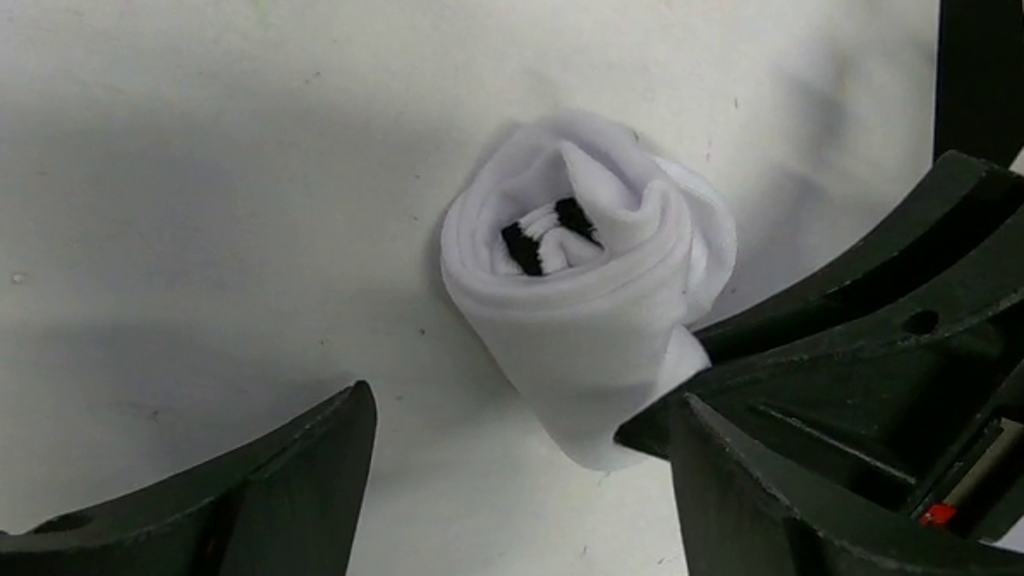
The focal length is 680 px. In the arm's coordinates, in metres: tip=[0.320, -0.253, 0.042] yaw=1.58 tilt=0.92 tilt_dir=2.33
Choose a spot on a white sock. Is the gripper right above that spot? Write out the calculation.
White sock: pixel (585, 279)
Going straight down, the gripper lands at: (439, 367)
Error right in the image ≈ 0.006 m
Error up in the image ≈ 0.030 m
Image right, in the arm's axes = (cos(yaw), sin(yaw)) = (cos(1.58), sin(1.58)) = (-0.009, 1.000)
Image up, in the arm's axes = (-sin(yaw), cos(yaw)) = (-1.000, -0.009)
Move = error right * image right + error up * image up = 0.006 * (-0.009, 1.000) + 0.030 * (-1.000, -0.009) = (-0.030, 0.006) m
Goal = tip + move = (0.320, -0.253) + (-0.030, 0.006) = (0.290, -0.247) m
Distance to move = sqrt((-0.030)^2 + 0.006^2) = 0.031 m
Lined up (within 0.02 m)? 0.031 >= 0.02, so no
